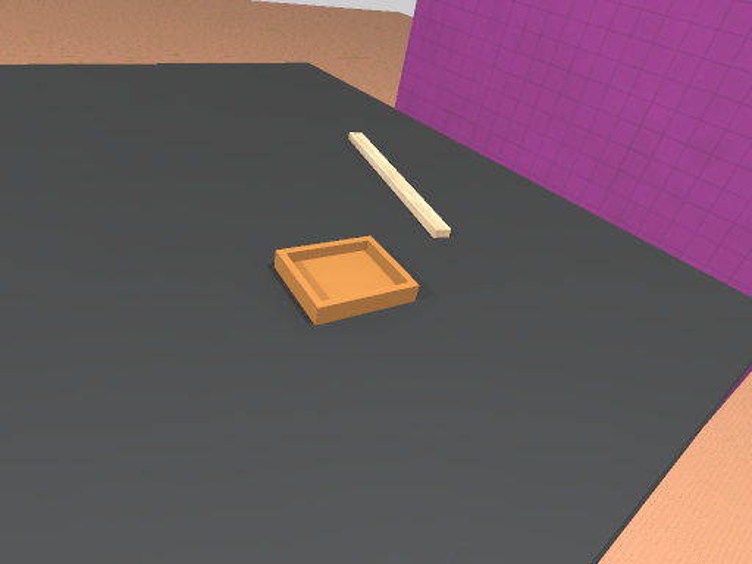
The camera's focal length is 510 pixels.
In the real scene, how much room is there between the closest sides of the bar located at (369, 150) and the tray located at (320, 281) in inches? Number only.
2.5
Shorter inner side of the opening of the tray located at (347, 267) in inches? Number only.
2.0
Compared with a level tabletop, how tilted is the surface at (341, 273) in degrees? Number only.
0
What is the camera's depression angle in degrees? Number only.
35
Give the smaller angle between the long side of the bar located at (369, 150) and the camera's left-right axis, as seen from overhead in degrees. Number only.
67
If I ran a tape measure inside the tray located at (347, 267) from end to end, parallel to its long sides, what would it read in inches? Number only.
2.4
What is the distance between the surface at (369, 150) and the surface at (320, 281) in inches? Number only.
9.0
